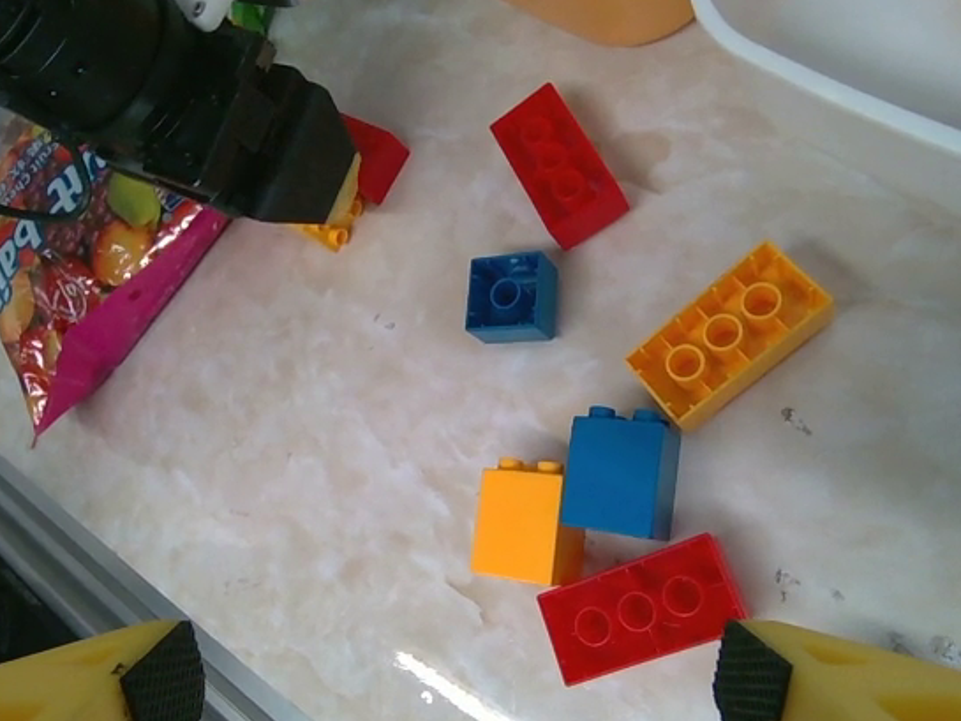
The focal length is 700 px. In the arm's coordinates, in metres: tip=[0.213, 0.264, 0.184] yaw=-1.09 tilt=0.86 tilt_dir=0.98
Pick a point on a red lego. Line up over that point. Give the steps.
Red lego: pixel (640, 605)
Spot straight below the gripper: (688, 618)
Error right in the picture ~ -0.015 m
Error up in the picture ~ 0.004 m
Picture right, in the arm's axes = (cos(yaw), sin(yaw)) = (cos(-1.09), sin(-1.09)) = (0.462, -0.887)
Picture up, in the arm's axes = (-sin(yaw), cos(yaw)) = (0.887, 0.462)
Move = error right * picture right + error up * picture up = -0.015 * (0.462, -0.887) + 0.004 * (0.887, 0.462) = (-0.003, 0.015) m
Goal = tip + move = (0.213, 0.264) + (-0.003, 0.015) = (0.210, 0.279) m
Length of the move = sqrt((-0.003)**2 + 0.015**2) = 0.015 m
Lined up already (within 0.02 m)? 0.015 < 0.02, so yes
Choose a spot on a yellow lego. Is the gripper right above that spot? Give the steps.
Yellow lego: pixel (517, 520)
Spot straight below the gripper: (688, 618)
Error right in the picture ~ -0.054 m
Error up in the picture ~ 0.034 m
Picture right, in the arm's axes = (cos(yaw), sin(yaw)) = (cos(-1.09), sin(-1.09)) = (0.462, -0.887)
Picture up, in the arm's axes = (-sin(yaw), cos(yaw)) = (0.887, 0.462)
Move = error right * picture right + error up * picture up = -0.054 * (0.462, -0.887) + 0.034 * (0.887, 0.462) = (0.005, 0.064) m
Goal = tip + move = (0.213, 0.264) + (0.005, 0.064) = (0.218, 0.328) m
Length of the move = sqrt(0.005**2 + 0.064**2) = 0.064 m
Lined up (within 0.02 m)? 0.064 >= 0.02, so no
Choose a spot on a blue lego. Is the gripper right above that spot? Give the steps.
Blue lego: pixel (618, 471)
Spot straight below the gripper: (688, 618)
Error right in the picture ~ -0.016 m
Error up in the picture ~ 0.048 m
Picture right, in the arm's axes = (cos(yaw), sin(yaw)) = (cos(-1.09), sin(-1.09)) = (0.462, -0.887)
Picture up, in the arm's axes = (-sin(yaw), cos(yaw)) = (0.887, 0.462)
Move = error right * picture right + error up * picture up = -0.016 * (0.462, -0.887) + 0.048 * (0.887, 0.462) = (0.035, 0.036) m
Goal = tip + move = (0.213, 0.264) + (0.035, 0.036) = (0.248, 0.300) m
Length of the move = sqrt(0.035**2 + 0.036**2) = 0.050 m
Lined up (within 0.02 m)? 0.050 >= 0.02, so no
